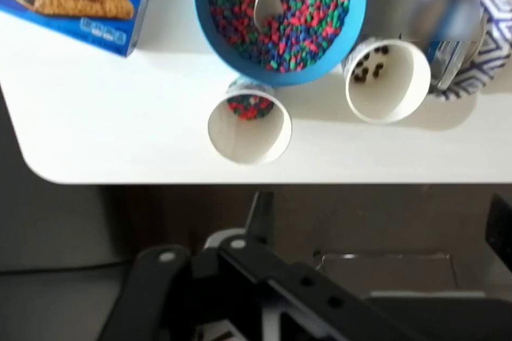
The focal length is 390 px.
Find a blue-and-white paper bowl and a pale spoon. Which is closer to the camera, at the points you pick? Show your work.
Blue-and-white paper bowl: at (500, 29), depth ≈ 48.2 cm
Pale spoon: at (267, 5), depth ≈ 43.0 cm
Compare the depths: 43.0 < 48.2
Closer to the camera: pale spoon
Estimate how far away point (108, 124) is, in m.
0.51
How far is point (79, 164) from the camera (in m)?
0.53
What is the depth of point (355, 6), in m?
0.42
